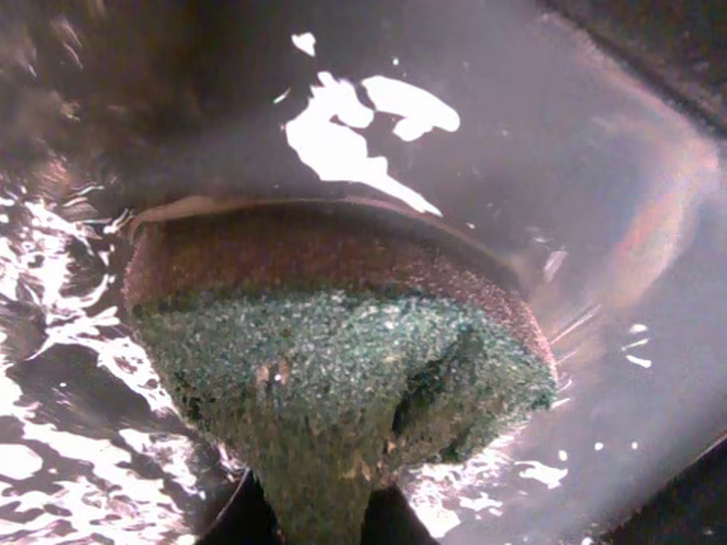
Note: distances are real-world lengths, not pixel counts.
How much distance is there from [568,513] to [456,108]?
0.306ft

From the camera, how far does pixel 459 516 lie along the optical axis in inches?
4.11

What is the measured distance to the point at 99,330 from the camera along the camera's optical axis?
2.80 inches

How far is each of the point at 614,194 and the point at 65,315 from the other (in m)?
0.082

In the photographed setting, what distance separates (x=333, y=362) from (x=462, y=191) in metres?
0.029

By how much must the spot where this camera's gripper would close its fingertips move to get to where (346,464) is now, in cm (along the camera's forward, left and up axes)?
(-2.1, -0.7, 0.5)

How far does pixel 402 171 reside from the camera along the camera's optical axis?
0.214 feet

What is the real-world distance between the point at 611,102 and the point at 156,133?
0.058 m

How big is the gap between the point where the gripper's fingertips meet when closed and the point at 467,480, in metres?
0.031

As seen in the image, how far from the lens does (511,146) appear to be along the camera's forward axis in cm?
6.6

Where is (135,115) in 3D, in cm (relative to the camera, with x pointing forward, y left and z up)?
(5.8, 2.8, 1.9)

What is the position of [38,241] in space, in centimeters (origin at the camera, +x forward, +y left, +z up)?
(6.3, 4.5, 0.4)

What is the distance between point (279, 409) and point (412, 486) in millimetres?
43

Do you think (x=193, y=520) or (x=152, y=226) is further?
(x=193, y=520)

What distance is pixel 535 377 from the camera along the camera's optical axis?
74 millimetres

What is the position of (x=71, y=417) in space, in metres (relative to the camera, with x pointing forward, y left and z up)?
(0.079, 0.050, -0.025)

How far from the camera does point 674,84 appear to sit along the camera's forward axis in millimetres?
66

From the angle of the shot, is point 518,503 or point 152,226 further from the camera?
point 518,503

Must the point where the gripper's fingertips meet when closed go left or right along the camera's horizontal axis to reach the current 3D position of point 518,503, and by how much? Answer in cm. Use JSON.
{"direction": "right", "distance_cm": 4.2}

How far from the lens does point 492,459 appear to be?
0.316 feet

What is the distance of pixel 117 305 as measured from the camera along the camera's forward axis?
0.069 m

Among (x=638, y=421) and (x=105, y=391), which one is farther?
(x=638, y=421)

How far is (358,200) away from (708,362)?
0.072m

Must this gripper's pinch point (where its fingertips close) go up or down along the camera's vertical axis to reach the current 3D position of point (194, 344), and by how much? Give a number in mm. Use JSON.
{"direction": "up", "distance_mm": 25}

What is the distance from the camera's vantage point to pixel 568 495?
0.351ft
